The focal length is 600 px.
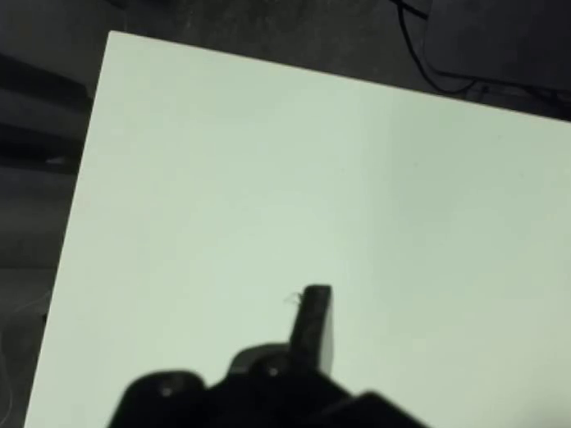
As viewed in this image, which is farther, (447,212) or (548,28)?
(548,28)

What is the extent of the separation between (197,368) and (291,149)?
193mm

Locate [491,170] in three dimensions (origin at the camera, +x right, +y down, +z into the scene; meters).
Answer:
(0.151, -0.032, 0.427)

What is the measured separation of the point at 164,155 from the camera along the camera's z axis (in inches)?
20.46

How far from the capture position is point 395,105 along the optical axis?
0.454m

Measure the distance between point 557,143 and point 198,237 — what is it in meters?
0.289

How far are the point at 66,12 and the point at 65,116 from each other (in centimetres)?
19.8

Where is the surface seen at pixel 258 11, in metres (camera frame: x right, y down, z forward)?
(-0.054, -0.445, 1.355)

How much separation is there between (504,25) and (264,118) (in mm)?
218

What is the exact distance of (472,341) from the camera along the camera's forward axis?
425mm

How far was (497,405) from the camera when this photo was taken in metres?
0.416

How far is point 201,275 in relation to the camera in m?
0.503

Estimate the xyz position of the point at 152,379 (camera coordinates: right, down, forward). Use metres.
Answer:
(-0.023, 0.030, 0.112)

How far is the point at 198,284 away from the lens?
503 millimetres

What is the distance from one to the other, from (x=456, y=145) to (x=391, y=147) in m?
0.049

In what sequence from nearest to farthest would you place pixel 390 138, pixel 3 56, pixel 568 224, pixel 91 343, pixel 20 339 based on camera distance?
pixel 568 224
pixel 390 138
pixel 91 343
pixel 3 56
pixel 20 339

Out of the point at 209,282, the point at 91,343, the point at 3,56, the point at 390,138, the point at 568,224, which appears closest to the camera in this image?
the point at 568,224

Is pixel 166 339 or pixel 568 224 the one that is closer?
pixel 568 224

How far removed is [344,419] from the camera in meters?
0.092

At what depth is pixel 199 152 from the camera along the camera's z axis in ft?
1.668

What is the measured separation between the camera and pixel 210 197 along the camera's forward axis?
0.504m

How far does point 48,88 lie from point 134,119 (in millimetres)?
794
